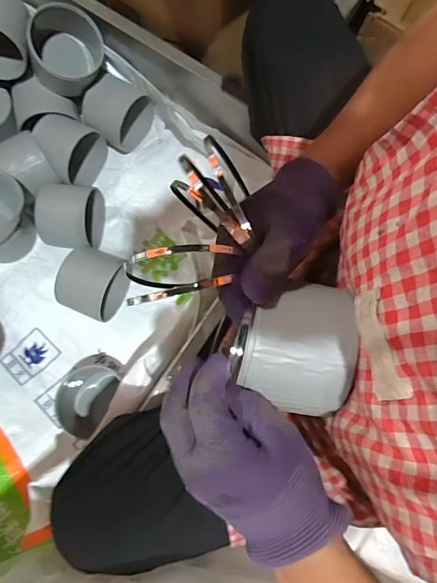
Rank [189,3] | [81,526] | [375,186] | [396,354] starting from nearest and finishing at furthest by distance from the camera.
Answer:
[396,354]
[375,186]
[81,526]
[189,3]

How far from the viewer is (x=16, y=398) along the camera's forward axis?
0.63m

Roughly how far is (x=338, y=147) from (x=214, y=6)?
1.259ft

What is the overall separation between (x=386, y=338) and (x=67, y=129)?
2.038 ft

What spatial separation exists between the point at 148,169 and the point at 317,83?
38.0 centimetres

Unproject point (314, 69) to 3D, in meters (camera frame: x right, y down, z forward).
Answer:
(0.106, -0.244, 0.428)

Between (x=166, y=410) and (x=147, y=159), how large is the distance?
0.59m

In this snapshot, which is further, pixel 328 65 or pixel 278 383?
pixel 328 65

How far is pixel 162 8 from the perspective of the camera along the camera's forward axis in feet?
1.90

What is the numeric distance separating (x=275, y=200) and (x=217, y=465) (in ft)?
0.60

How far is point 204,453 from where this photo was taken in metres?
0.22

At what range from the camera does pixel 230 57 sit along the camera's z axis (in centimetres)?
59.6

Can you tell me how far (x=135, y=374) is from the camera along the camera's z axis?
560 millimetres

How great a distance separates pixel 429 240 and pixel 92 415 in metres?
0.61

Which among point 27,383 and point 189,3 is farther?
point 27,383

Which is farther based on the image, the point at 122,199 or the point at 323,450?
the point at 122,199

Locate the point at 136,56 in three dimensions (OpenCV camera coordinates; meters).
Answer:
(-0.135, -0.386, 0.637)

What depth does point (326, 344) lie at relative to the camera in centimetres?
27.1

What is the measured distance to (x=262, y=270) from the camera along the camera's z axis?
0.26 metres

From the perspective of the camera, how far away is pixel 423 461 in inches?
7.94

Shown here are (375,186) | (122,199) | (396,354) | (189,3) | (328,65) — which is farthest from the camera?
(122,199)

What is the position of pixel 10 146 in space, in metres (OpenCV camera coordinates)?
(-0.343, -0.239, 0.641)

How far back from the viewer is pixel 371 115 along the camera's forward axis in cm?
29.3
